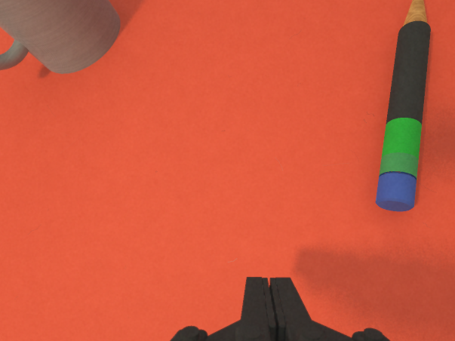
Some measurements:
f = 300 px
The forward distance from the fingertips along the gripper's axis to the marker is 4.4 centimetres.
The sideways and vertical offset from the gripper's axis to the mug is 13.9 centimetres to the left and 13.1 centimetres up.
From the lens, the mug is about 20.1 centimetres away.
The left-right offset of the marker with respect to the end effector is 6.8 centimetres to the right.
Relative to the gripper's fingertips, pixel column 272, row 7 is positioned 1.1 centimetres to the right, 14.7 centimetres up and 12.5 centimetres forward.
